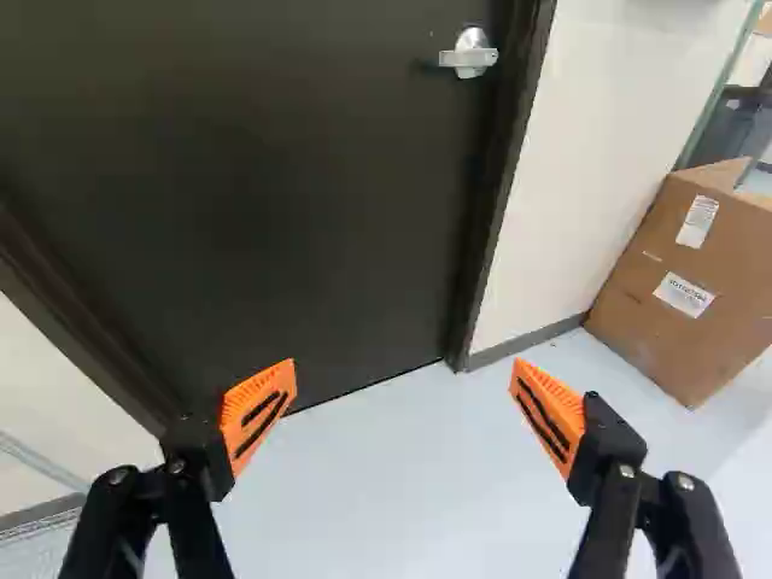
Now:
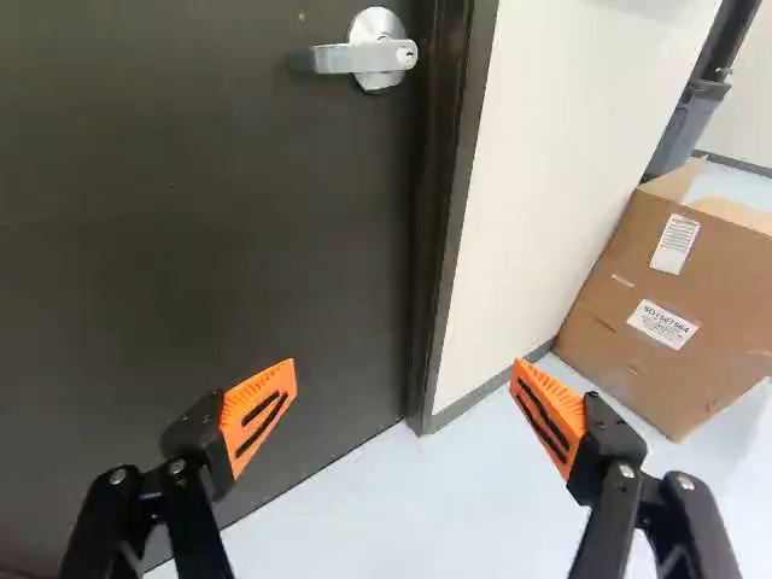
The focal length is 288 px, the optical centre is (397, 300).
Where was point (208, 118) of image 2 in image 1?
[365, 94]
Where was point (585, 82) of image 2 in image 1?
[618, 79]
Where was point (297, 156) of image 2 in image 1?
[408, 121]
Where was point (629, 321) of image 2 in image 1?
[654, 292]
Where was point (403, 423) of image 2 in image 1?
[443, 359]
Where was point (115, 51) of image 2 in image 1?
[328, 50]
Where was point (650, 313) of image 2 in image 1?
[674, 284]
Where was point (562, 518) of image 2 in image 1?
hidden
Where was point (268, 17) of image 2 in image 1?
[410, 34]
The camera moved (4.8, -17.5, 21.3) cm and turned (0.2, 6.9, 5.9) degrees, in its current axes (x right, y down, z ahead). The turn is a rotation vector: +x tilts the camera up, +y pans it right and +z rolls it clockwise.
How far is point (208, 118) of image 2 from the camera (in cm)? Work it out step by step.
Match in image 1: (365, 94)
Lens distortion: small
With the camera's turn undone = (365, 94) rotated by (-0.2, -6.9, -5.9) degrees = (308, 97)
Shift in x = 308 - 208 = 100 px
Pixels from centre = 308 - 397 = -89 px
Depth = (focal length · move right - pixels from centre · move ahead) / shift = (288 · 4.8 - (-89) · 21.3) / 100 = (1382.4 - (-1895.7)) / 100 = 3278.1 / 100 = 32.8 cm
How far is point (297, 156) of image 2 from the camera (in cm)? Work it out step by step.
Match in image 1: (408, 121)
Lens distortion: small
With the camera's turn undone = (408, 121) rotated by (-0.2, -6.9, -5.9) degrees = (355, 123)
Shift in x = 355 - 297 = 58 px
Pixels from centre = 355 - 397 = -42 px
Depth = (focal length · move right - pixels from centre · move ahead) / shift = (288 · 4.8 - (-42) · 21.3) / 58 = (1382.4 - (-894.6)) / 58 = 2277 / 58 = 39.3 cm
